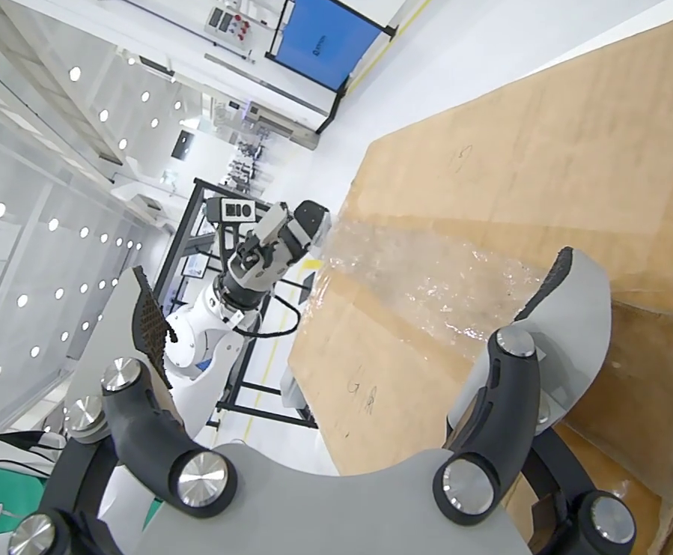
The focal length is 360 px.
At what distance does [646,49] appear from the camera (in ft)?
0.36

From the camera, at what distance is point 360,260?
0.29 meters

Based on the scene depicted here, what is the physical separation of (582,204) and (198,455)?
0.453ft

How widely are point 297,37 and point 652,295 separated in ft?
15.15

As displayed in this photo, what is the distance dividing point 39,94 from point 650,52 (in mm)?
5925

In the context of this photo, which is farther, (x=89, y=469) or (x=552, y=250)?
(x=552, y=250)

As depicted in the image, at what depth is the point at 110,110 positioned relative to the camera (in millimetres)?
4945

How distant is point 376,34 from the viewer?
11.554 feet

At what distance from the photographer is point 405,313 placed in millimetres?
213

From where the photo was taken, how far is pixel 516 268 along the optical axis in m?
0.15

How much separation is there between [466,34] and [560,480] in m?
2.58

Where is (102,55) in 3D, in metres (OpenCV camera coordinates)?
(-3.018, -2.809, 4.327)

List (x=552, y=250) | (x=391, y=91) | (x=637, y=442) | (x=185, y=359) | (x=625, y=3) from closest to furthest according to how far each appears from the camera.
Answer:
(x=637, y=442) → (x=552, y=250) → (x=185, y=359) → (x=625, y=3) → (x=391, y=91)

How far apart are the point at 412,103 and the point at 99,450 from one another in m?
2.81

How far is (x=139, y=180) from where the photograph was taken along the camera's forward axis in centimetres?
546.3

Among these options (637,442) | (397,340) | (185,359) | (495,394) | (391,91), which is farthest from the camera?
(391,91)

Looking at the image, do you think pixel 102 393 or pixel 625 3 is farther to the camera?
pixel 625 3

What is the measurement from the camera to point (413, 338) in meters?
0.20

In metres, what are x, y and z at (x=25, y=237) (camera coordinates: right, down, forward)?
(-4.027, -0.505, 4.633)

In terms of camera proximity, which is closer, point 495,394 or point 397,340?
point 495,394

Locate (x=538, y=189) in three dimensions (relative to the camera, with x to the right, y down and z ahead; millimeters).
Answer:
(82, -35, 143)

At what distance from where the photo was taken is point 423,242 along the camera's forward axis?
21.6 centimetres

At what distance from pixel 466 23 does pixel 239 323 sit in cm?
247.9
